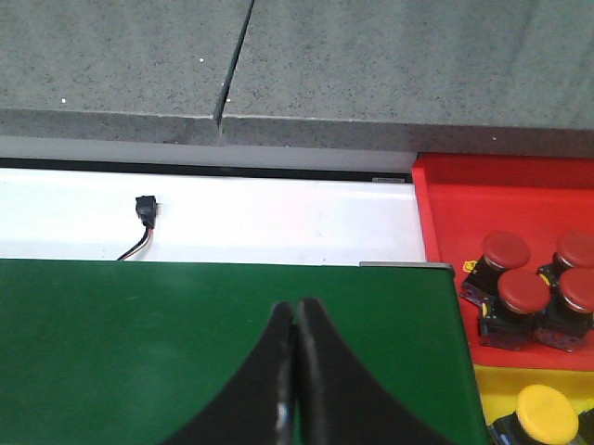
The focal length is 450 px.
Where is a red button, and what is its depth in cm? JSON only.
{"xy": [506, 249], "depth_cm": 37.5}
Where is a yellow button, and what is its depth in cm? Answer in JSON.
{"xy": [548, 416], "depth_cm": 28.8}
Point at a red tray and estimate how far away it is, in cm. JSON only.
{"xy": [536, 198], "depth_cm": 52.0}
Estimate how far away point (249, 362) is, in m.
0.084
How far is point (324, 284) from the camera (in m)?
0.366
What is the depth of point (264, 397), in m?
0.072
